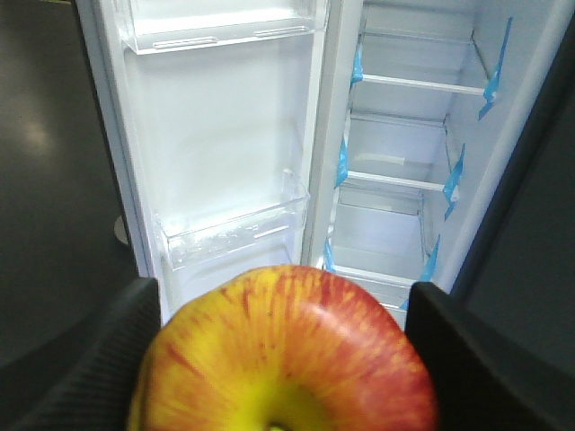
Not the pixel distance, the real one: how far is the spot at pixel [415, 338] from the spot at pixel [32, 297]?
168.3 cm.
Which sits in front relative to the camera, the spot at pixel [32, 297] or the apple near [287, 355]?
The apple near [287, 355].
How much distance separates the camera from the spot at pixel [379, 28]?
118.3 cm.
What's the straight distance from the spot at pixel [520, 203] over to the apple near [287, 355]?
83.7 cm.
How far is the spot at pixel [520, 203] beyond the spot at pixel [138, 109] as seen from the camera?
20.3 cm.
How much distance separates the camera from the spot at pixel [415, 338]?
11.7 cm.
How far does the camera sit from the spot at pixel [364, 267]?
146.4 cm.
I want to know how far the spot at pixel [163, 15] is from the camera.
55.7 cm.
